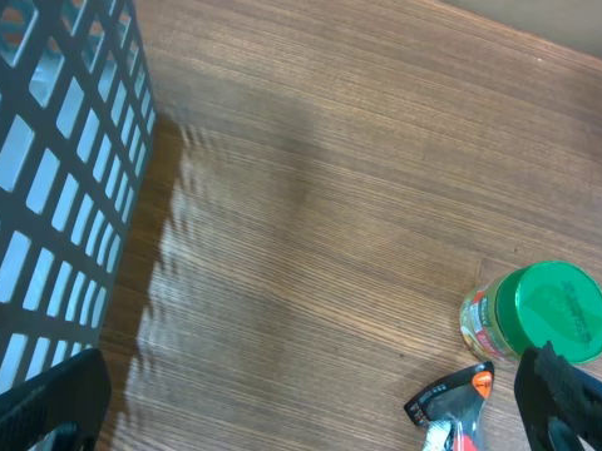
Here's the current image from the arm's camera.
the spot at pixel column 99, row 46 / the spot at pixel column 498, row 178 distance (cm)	34
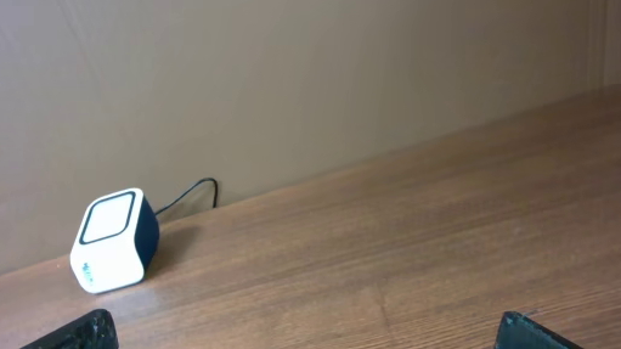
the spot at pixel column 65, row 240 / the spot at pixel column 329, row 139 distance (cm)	48
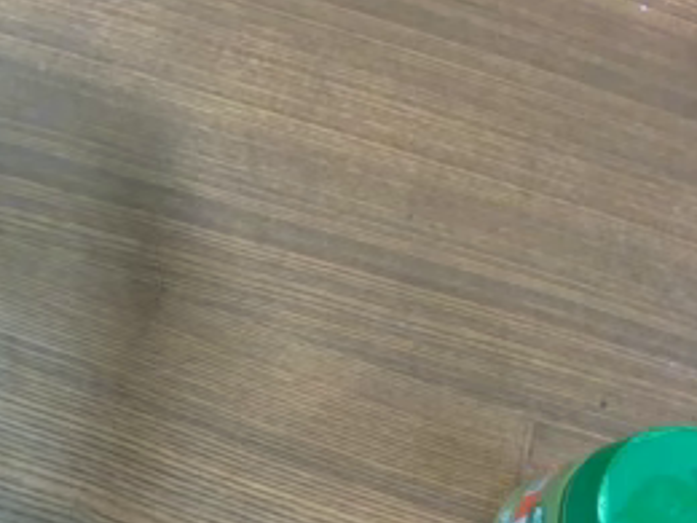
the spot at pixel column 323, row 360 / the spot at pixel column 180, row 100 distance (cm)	14
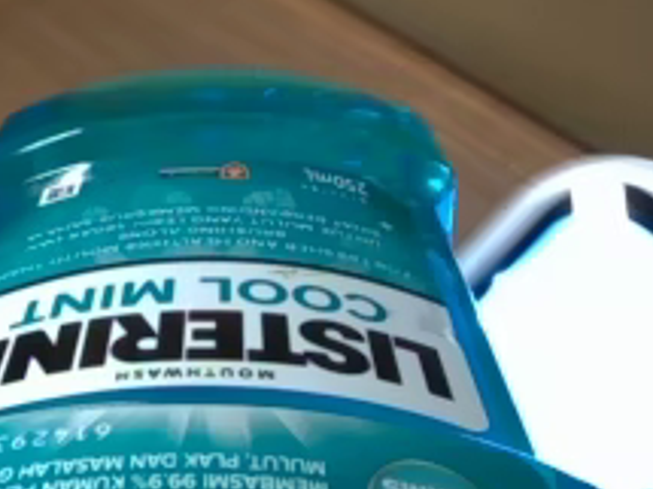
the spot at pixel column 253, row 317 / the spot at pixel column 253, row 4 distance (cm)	34
